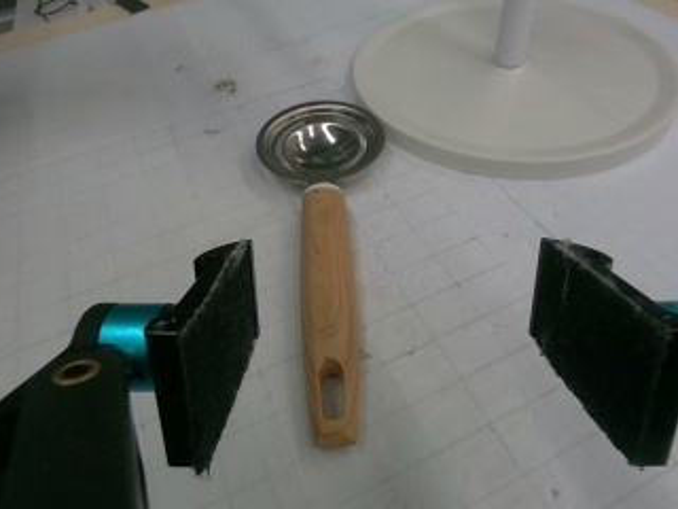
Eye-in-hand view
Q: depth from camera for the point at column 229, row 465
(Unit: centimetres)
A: 16.7 centimetres.
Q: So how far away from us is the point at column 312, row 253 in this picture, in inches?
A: 8.0 inches.
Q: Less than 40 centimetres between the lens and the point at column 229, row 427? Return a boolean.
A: True
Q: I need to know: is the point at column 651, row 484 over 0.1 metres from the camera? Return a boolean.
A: True
